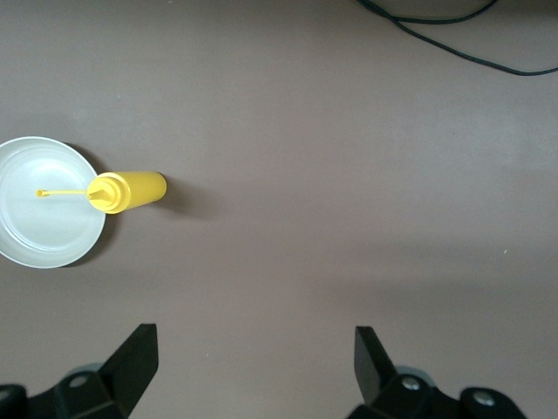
Query: Let me know the depth of point (431, 22). (in cm)
Result: That's 49.6 centimeters.
Query: What's the as-the-crow-flies distance from point (190, 145) to point (422, 132)? (in cm)
Result: My estimate is 35.6 centimeters.
Query: What is the distance between point (98, 403) and point (431, 22), measured point to point? (in cm)
Result: I'd say 59.0 centimeters.
